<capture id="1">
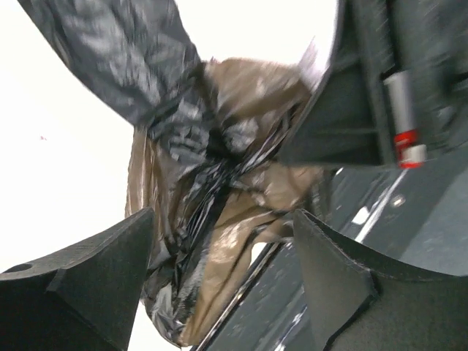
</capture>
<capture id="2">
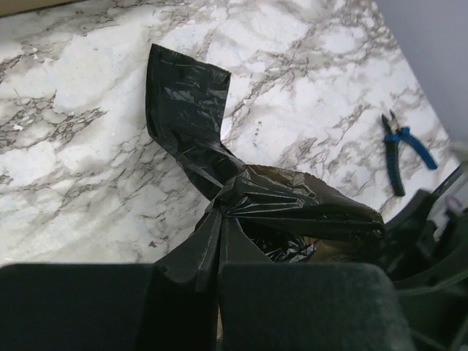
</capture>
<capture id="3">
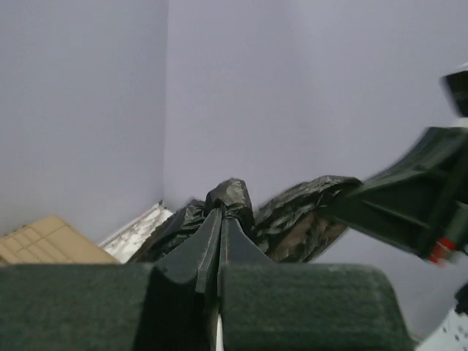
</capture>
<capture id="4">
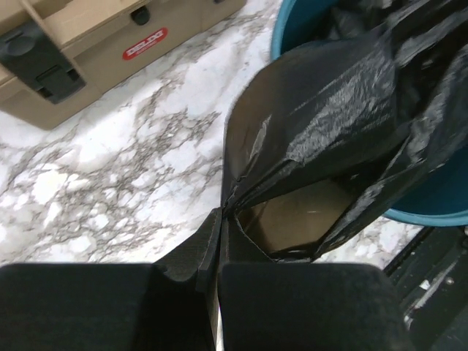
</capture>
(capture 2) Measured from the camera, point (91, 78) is 34.7 cm away.
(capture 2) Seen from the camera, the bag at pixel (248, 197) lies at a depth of 14.4 cm.
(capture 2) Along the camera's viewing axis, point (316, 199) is 15.1 cm out.
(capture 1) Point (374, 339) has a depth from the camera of 6.7 cm.
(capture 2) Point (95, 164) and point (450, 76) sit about 64.4 cm from each other.
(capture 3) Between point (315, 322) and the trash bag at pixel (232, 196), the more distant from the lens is the trash bag at pixel (232, 196).
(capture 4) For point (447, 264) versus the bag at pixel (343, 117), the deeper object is point (447, 264).
